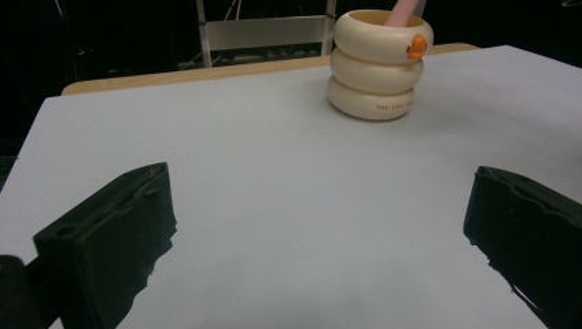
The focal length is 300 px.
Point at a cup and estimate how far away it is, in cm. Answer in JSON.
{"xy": [376, 65], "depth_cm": 29.8}
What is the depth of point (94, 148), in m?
0.28
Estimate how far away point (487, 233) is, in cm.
8.2
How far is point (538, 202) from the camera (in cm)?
6.8
